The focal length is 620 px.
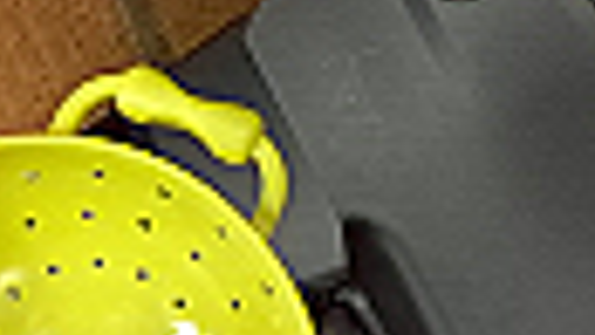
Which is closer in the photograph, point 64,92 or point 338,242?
point 338,242

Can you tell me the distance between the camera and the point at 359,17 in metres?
0.45

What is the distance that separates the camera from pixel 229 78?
1.812ft

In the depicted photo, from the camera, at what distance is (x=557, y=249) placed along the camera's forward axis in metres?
0.43

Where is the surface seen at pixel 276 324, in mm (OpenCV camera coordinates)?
(-5, 36, 142)

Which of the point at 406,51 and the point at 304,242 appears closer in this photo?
the point at 406,51

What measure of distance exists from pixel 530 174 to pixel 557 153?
0.02 metres

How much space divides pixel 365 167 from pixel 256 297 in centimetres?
33.1

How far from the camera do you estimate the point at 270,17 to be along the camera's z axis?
475mm

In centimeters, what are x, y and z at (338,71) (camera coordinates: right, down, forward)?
(3.0, -7.1, 46.4)

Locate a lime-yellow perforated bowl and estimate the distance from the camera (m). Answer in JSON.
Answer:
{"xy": [23, 324], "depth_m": 0.149}

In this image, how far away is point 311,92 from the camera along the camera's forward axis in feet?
1.56

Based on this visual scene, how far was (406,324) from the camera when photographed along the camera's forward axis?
44.8 cm

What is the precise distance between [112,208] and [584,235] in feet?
1.17

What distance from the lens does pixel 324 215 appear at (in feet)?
1.70

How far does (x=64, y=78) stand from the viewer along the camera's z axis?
0.90m

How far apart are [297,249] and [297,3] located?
0.675ft

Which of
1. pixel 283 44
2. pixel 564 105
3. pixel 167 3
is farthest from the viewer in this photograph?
pixel 167 3
